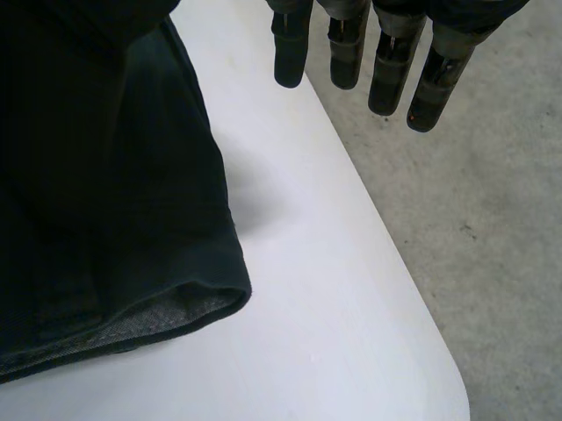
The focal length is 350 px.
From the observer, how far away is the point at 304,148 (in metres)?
0.406

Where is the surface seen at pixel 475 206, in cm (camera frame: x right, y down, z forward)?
(28.8, -0.2, 50.1)

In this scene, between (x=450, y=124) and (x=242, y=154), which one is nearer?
(x=242, y=154)

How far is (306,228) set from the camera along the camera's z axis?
336mm

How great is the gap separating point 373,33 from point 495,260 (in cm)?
38.2

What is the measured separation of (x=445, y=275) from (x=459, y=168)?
167 mm

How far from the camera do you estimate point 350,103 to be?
552mm

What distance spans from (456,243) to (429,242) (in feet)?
0.122

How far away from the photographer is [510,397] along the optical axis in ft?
1.732

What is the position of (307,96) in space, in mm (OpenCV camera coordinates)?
(44, -165, 515)

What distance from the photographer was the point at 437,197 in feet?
1.711

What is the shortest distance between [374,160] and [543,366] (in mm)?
389

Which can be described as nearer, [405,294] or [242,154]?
[242,154]

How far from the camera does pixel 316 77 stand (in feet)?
1.866

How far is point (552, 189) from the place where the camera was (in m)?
0.456

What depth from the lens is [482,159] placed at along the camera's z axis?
0.486 meters

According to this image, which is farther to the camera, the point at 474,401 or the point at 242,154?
the point at 474,401
